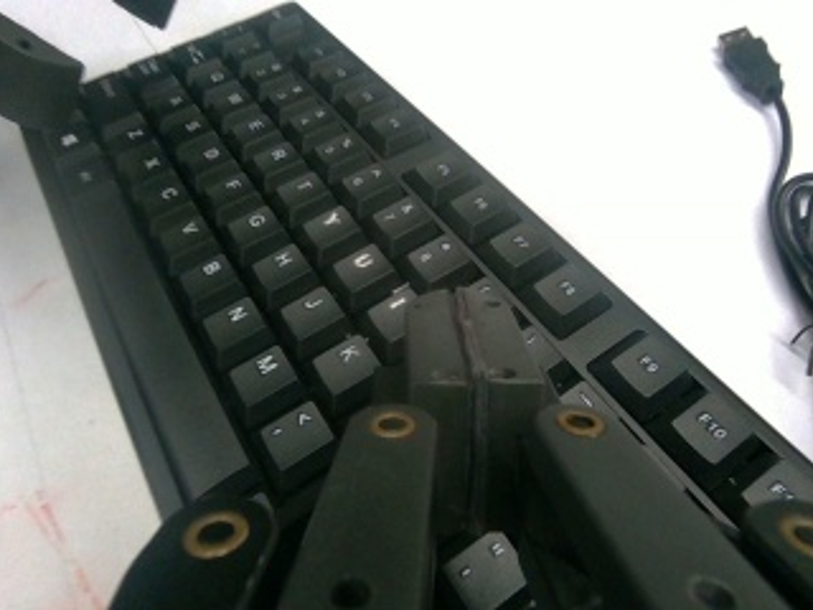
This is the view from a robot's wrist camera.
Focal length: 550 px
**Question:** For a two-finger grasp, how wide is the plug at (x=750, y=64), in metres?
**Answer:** 0.017 metres

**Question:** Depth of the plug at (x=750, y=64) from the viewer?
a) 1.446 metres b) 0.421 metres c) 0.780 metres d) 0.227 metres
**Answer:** d

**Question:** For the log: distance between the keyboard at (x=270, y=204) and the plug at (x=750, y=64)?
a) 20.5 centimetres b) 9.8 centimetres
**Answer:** a

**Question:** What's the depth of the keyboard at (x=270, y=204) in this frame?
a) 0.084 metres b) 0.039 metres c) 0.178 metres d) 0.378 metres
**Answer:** c

